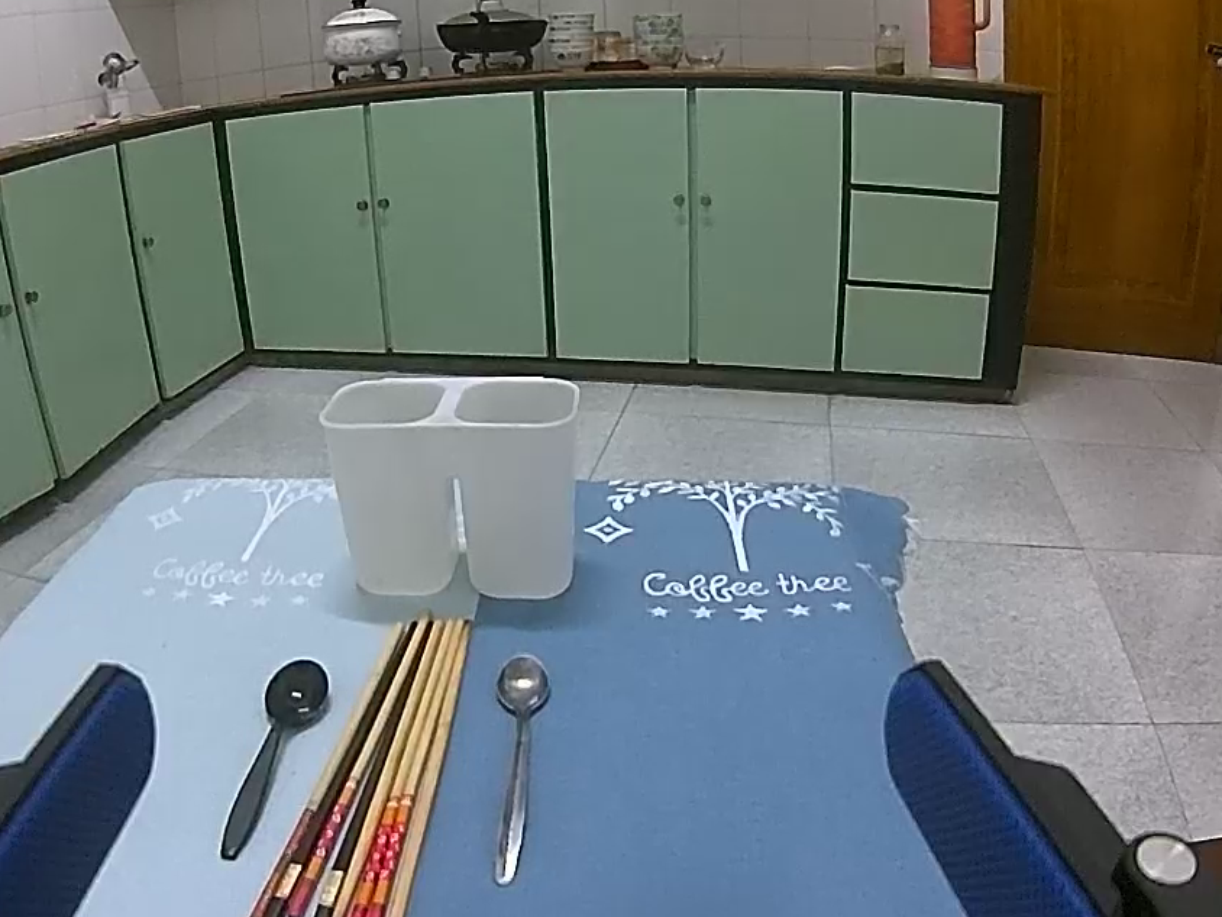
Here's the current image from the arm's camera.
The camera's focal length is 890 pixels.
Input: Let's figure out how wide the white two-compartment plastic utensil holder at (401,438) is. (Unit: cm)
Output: Around 14.2 cm, I'd say.
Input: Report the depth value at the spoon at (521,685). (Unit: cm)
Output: Approximately 46.4 cm.
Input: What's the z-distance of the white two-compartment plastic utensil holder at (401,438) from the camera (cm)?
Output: It's 50.6 cm away.
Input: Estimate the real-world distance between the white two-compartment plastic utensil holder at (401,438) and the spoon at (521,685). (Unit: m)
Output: About 0.155 m apart.
